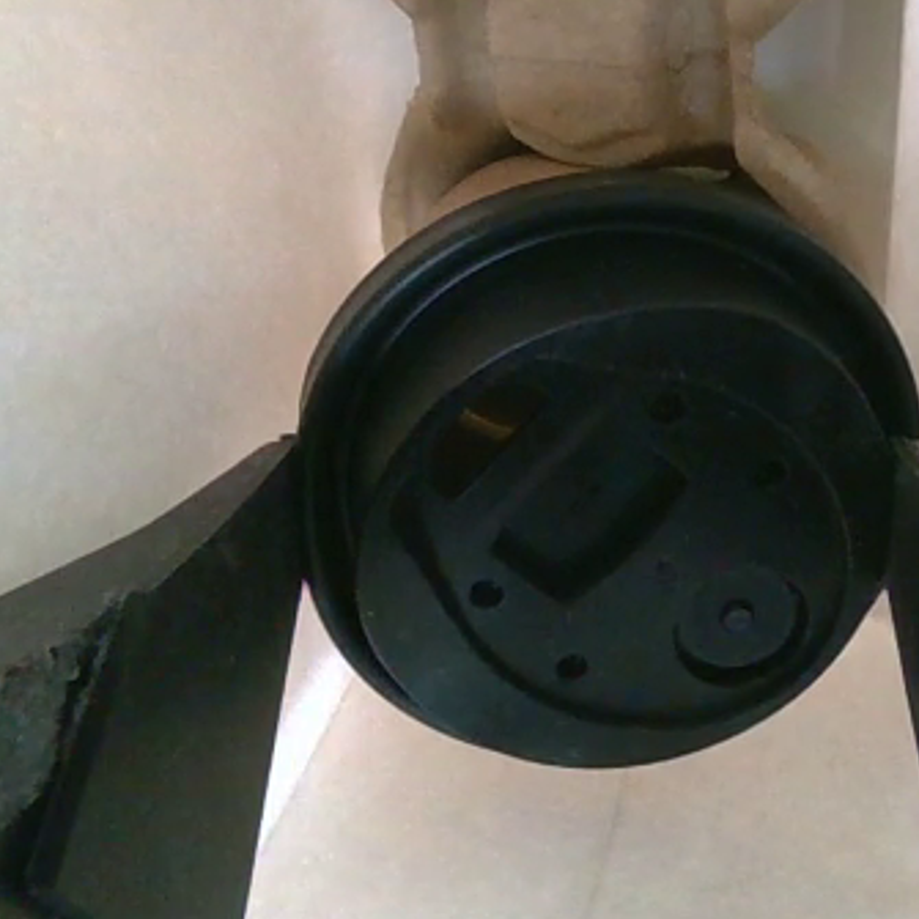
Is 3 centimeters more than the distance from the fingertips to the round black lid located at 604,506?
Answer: yep
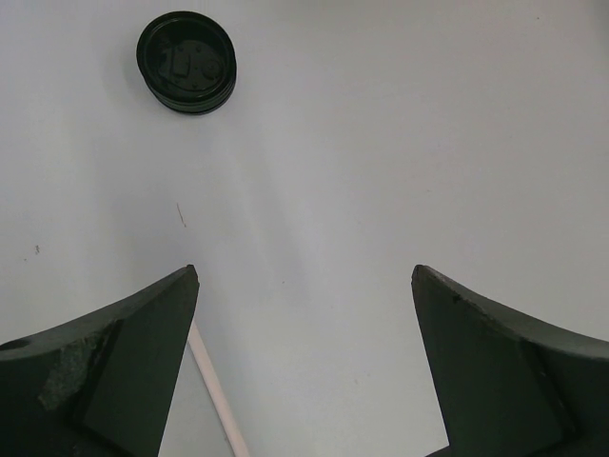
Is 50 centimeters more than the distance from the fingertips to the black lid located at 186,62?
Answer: yep
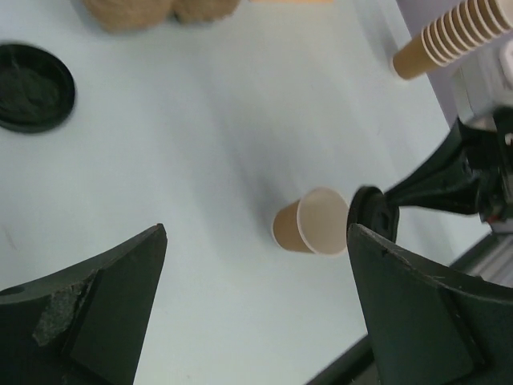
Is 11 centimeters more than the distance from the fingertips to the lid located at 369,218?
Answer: nope
